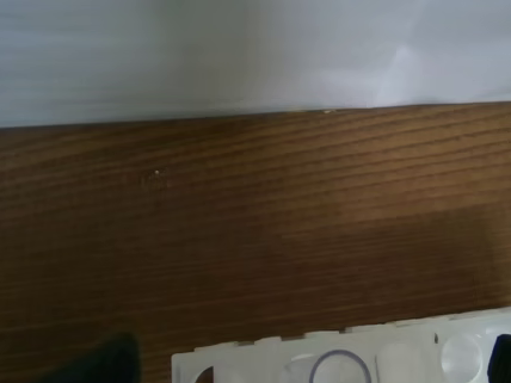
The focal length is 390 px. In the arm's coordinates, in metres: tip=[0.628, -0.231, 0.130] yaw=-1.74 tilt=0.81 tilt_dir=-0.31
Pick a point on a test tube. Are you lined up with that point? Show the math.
Test tube: at (338, 381)
Going straight down, the gripper lands at: (302, 355)
Gap right in the image ≈ 0.013 m
Gap up in the image ≈ -0.008 m
Image right, in the arm's axes = (cos(yaw), sin(yaw)) = (cos(-1.74), sin(-1.74)) = (-0.168, -0.986)
Image up, in the arm's axes = (-sin(yaw), cos(yaw)) = (0.986, -0.168)
Move = gap right * image right + gap up * image up = 0.013 * (-0.168, -0.986) + (-0.008) * (0.986, -0.168) = (-0.010, -0.011) m
New position = tip + move = (0.628, -0.231) + (-0.010, -0.011) = (0.618, -0.242) m
Length of the move = sqrt((-0.010)^2 + (-0.011)^2) = 0.015 m
Lined up (within 0.02 m)? 0.015 < 0.02, so yes
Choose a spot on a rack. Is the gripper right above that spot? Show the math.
Rack: at (416, 358)
Going straight down, the gripper lands at: (302, 355)
Gap right in the image ≈ 0.041 m
Gap up in the image ≈ 0.000 m
Image right, in the arm's axes = (cos(yaw), sin(yaw)) = (cos(-1.74), sin(-1.74)) = (-0.168, -0.986)
Image up, in the arm's axes = (-sin(yaw), cos(yaw)) = (0.986, -0.168)
Move = gap right * image right + gap up * image up = 0.041 * (-0.168, -0.986) + 0.000 * (0.986, -0.168) = (-0.007, -0.040) m
New position = tip + move = (0.628, -0.231) + (-0.007, -0.040) = (0.621, -0.271) m
Length of the move = sqrt((-0.007)^2 + (-0.040)^2) = 0.041 m
Lined up (within 0.02 m)? 0.041 >= 0.02, so no
